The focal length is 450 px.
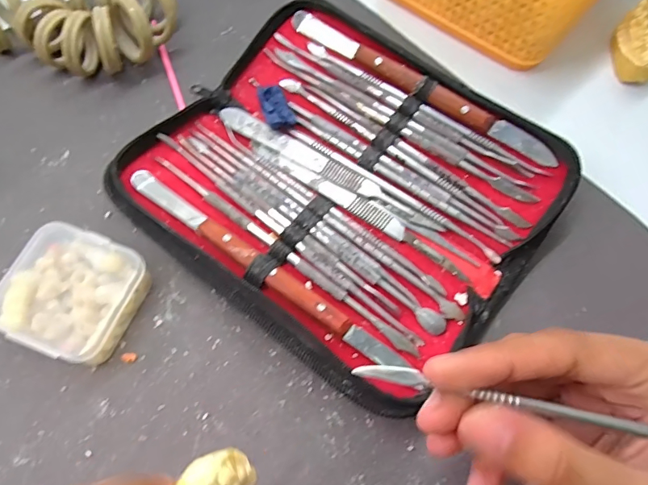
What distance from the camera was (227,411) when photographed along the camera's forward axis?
196 millimetres

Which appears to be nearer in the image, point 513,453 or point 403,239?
point 513,453

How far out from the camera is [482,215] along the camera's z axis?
0.777ft

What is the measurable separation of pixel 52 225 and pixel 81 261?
21 millimetres

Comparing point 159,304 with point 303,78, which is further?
point 303,78

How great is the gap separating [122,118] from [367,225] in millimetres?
160

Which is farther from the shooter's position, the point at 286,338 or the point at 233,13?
the point at 233,13

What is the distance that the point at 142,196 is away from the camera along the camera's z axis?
0.733ft

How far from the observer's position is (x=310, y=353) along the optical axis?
0.197m

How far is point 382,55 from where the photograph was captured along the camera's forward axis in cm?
25.9

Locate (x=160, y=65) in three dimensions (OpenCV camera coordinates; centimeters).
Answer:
(-10.3, -11.1, 28.5)

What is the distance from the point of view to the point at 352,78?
262 millimetres

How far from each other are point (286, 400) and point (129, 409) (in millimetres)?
71

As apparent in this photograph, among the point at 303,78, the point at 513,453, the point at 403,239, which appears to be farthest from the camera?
the point at 303,78

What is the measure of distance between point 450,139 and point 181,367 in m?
0.182

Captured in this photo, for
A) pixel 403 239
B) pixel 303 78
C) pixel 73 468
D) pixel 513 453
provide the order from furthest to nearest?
pixel 303 78 > pixel 403 239 > pixel 73 468 > pixel 513 453

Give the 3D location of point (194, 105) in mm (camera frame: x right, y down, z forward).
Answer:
(-73, -77, 256)

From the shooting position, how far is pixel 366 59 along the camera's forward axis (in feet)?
0.857

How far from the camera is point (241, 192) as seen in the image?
23.4 centimetres

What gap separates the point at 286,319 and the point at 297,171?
88 millimetres

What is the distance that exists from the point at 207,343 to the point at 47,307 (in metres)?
0.075

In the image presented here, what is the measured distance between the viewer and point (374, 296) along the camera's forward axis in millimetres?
215

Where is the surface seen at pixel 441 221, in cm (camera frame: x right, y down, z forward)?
(6.1, -1.1, 23.7)
